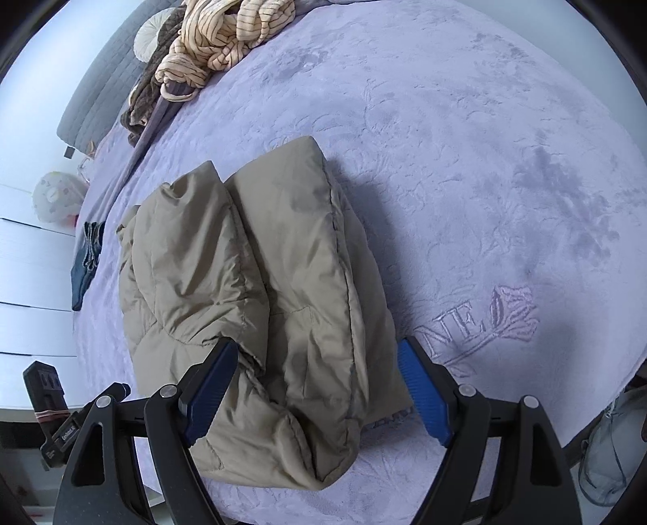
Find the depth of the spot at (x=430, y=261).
187 millimetres
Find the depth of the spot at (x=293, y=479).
98 millimetres
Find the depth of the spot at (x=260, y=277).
164 millimetres
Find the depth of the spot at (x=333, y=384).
122 millimetres
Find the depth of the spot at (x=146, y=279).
171 millimetres
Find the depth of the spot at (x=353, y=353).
125 millimetres
